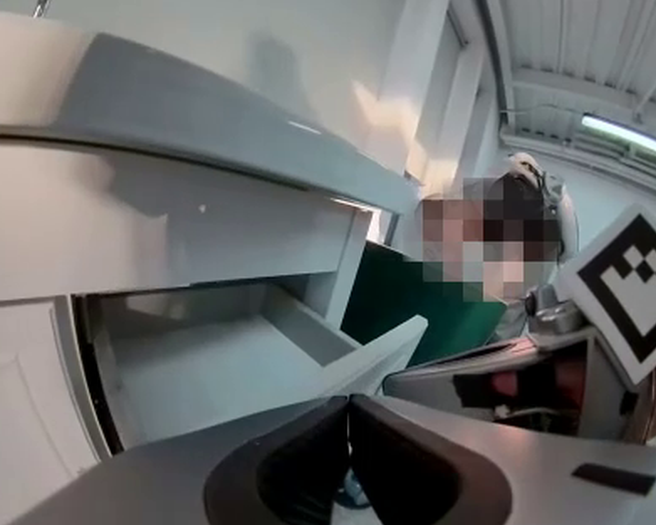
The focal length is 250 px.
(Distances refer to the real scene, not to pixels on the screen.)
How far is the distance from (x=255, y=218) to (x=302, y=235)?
0.061 metres

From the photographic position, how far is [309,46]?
778 millimetres

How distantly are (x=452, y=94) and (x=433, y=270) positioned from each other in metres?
2.102

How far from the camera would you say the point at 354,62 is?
96.8 centimetres

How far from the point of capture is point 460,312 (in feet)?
1.462

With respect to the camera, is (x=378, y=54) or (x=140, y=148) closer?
(x=140, y=148)

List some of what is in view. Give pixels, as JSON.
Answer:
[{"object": "drawer", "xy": [250, 361]}]

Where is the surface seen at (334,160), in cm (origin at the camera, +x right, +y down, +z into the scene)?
(0.5, -8.3, 19.8)

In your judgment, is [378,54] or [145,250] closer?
[145,250]

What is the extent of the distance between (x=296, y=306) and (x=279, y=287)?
0.050 m

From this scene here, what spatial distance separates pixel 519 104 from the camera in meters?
2.510

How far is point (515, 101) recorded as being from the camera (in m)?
2.462

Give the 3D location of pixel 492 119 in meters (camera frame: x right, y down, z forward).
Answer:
(1.943, -1.768, 2.489)

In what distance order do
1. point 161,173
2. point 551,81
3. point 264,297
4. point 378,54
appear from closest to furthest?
point 161,173 → point 264,297 → point 378,54 → point 551,81

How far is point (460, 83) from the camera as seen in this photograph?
1720mm

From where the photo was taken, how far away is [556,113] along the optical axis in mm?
2257

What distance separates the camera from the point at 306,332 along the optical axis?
33.7cm

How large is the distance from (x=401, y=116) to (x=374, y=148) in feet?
0.686
